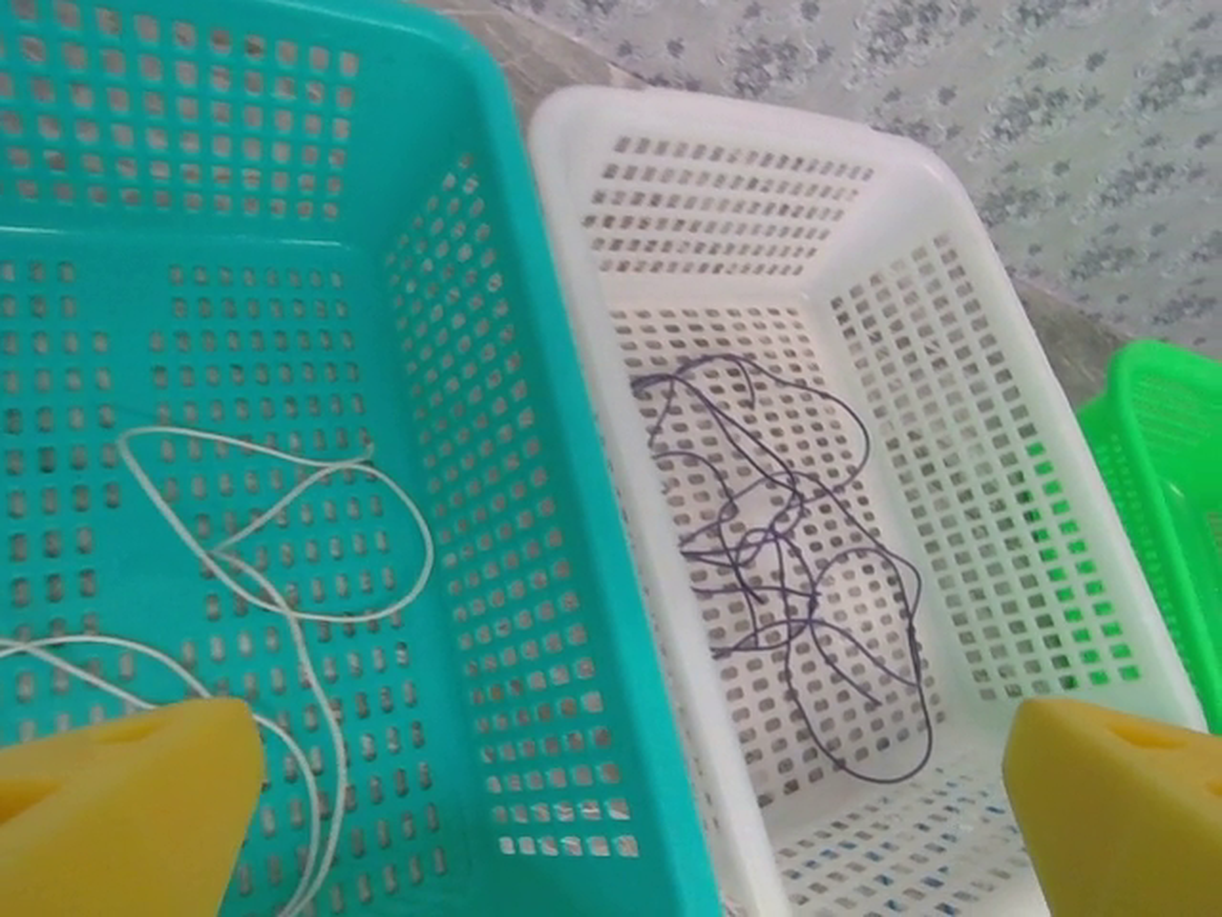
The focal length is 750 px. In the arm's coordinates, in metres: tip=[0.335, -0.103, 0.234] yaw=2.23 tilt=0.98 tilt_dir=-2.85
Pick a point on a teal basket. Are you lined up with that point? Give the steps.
Teal basket: at (554, 440)
Going straight down, the gripper lands at: (351, 786)
Error right in the image ~ 0.033 m
Error up in the image ~ 0.101 m
Image right, in the arm's axes = (cos(yaw), sin(yaw)) = (cos(2.23), sin(2.23)) = (-0.612, 0.790)
Image up, in the arm's axes = (-sin(yaw), cos(yaw)) = (-0.790, -0.612)
Move = error right * image right + error up * image up = 0.033 * (-0.612, 0.790) + 0.101 * (-0.790, -0.612) = (-0.100, -0.036) m
Goal = tip + move = (0.335, -0.103) + (-0.100, -0.036) = (0.235, -0.139) m
Length of the move = sqrt((-0.100)**2 + (-0.036)**2) = 0.106 m
Lined up (within 0.02 m)? 0.106 >= 0.02, so no
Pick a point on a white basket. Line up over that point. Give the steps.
White basket: at (673, 574)
Going straight down, the gripper lands at: (351, 786)
Error right in the image ~ 0.074 m
Error up in the image ~ 0.061 m
Image right, in the arm's axes = (cos(yaw), sin(yaw)) = (cos(2.23), sin(2.23)) = (-0.612, 0.790)
Image up, in the arm's axes = (-sin(yaw), cos(yaw)) = (-0.790, -0.612)
Move = error right * image right + error up * image up = 0.074 * (-0.612, 0.790) + 0.061 * (-0.790, -0.612) = (-0.093, 0.021) m
Goal = tip + move = (0.335, -0.103) + (-0.093, 0.021) = (0.242, -0.082) m
Length of the move = sqrt((-0.093)**2 + 0.021**2) = 0.095 m
Lined up already (within 0.02 m)? 0.095 >= 0.02, so no
